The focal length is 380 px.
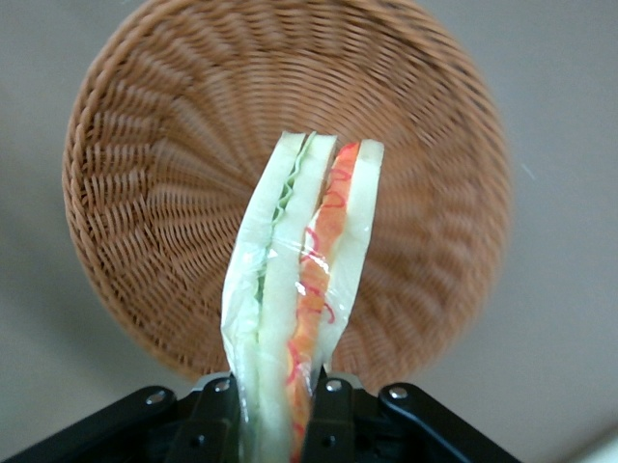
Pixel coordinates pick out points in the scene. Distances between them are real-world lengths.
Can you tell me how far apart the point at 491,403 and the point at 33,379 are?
43.2cm

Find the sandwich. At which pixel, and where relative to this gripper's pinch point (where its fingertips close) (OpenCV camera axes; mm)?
[300, 290], offset (8, -34, -36)

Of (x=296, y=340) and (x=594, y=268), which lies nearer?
(x=296, y=340)

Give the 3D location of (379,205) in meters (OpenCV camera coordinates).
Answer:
(0.050, -0.023, 0.280)

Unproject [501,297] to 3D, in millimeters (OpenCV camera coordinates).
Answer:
(153, 49, 299)

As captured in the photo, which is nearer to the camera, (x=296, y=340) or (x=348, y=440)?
(x=348, y=440)

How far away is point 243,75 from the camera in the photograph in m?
0.265

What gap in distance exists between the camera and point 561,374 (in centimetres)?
31.1

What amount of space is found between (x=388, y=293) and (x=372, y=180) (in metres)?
0.162

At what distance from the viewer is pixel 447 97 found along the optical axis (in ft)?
0.732

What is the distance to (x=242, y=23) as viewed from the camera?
0.779 feet

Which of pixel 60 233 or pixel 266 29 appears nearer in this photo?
pixel 266 29

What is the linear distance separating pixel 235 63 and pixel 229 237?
5.06 inches

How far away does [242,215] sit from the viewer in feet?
0.959

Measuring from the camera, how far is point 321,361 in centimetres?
12.3

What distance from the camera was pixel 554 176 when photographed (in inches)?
10.72

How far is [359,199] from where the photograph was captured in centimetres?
14.2

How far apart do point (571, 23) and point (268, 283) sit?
0.272m
